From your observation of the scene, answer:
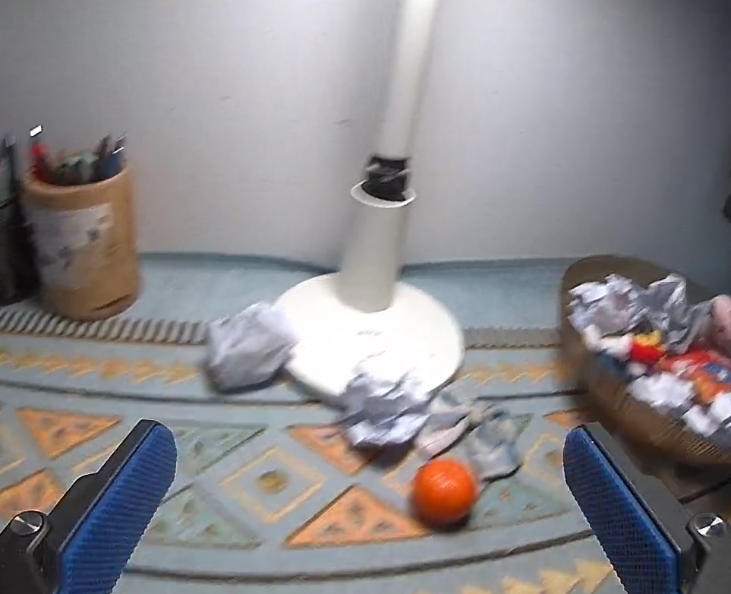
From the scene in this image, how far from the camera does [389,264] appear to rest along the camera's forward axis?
1.227 ft

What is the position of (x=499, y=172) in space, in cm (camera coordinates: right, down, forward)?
(13.0, -12.0, 42.6)

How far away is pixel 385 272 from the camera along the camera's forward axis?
0.377 metres

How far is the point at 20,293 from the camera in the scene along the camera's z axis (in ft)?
1.151

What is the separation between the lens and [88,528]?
0.065 m

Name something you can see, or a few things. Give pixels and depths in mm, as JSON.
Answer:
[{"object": "patterned mat", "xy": [250, 551], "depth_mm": 226}, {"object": "orange ball", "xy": [445, 490], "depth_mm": 248}, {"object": "white desk lamp", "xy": [371, 315], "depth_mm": 390}]

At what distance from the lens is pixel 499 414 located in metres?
0.320

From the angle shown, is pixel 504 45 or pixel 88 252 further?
pixel 504 45

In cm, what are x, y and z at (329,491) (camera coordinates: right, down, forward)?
(-2.2, 11.9, 26.8)

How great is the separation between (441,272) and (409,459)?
230 millimetres

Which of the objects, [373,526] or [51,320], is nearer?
[373,526]

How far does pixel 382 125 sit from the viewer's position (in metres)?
0.318

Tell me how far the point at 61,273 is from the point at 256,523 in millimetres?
245

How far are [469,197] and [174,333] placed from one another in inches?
11.69

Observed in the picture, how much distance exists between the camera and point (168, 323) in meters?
0.366

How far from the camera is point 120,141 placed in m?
0.308

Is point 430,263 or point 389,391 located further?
point 430,263

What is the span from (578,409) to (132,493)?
35.8cm
